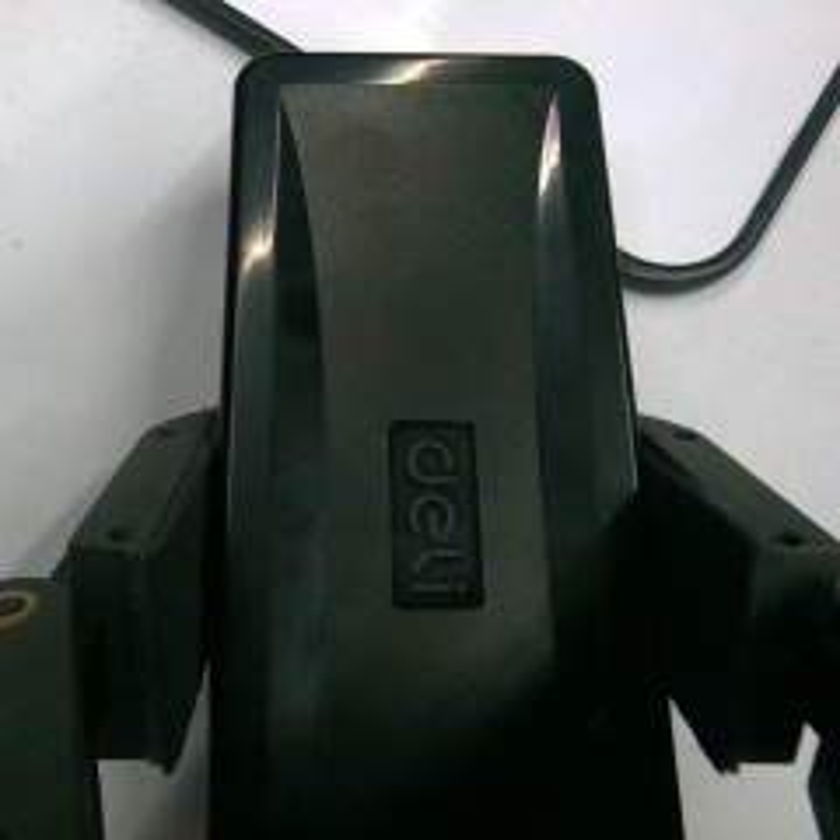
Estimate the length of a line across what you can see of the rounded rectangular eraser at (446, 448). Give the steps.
Actual size ≈ 4.3 cm
Edge pixels: (225, 448), (631, 448)
Size in the image = 631 - 225 = 406 px
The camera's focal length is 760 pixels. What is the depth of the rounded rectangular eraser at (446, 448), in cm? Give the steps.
Depth = focal length * actual size / size in the image = 760 * 4.3 / 406 = 8.0 cm
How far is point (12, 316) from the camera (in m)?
0.123
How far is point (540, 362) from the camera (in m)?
0.082
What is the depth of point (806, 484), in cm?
12.4
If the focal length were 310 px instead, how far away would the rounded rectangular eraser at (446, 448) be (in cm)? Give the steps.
Depth = focal length * actual size / size in the image = 310 * 4.3 / 406 = 3.3 cm
